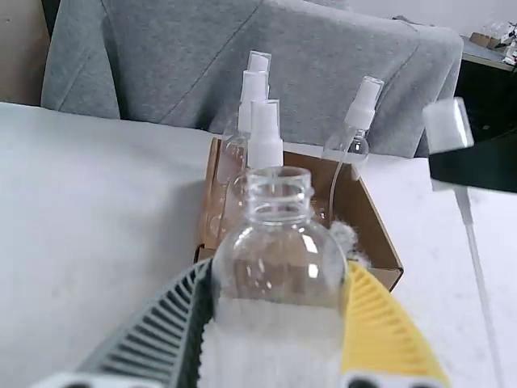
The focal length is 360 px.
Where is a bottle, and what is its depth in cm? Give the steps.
Position in the image: (279, 266)
Edges: (212, 276), (345, 276)
Size in the image = 345 - 212 = 133 px
Actual size: about 4.2 cm
Distance = focal length * actual size / size in the image = 360 * 4.2 / 133 = 11.4 cm
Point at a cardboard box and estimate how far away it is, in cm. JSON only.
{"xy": [354, 205], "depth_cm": 39.2}
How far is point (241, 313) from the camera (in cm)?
11.1
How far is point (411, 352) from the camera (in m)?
0.084
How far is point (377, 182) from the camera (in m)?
0.516
